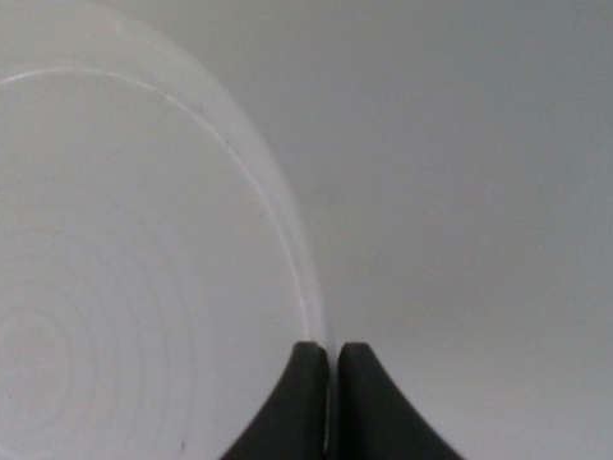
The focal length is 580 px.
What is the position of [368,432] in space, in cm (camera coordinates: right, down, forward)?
(0.9, 2.9, 8.3)

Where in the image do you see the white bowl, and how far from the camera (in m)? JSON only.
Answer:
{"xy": [59, 256], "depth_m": 0.162}

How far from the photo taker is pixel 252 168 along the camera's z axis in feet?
0.836

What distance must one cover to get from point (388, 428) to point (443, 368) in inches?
5.88

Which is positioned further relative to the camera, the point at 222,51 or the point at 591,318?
the point at 222,51

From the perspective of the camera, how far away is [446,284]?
23.1cm

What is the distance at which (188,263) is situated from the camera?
0.513ft

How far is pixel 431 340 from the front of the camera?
22.7 centimetres

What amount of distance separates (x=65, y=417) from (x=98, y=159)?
0.237 ft

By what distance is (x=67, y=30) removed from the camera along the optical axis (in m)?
0.171

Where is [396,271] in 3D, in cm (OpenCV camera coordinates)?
(3.7, 1.7, 23.6)

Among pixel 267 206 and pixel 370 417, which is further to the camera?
pixel 267 206

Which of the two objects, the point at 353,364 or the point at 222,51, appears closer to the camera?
the point at 353,364

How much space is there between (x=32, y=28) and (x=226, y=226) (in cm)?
8.7

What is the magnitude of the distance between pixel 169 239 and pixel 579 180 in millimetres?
163

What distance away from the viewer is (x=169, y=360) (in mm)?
154

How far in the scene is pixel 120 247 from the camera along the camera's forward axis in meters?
0.159

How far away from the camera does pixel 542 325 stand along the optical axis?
22.1 cm
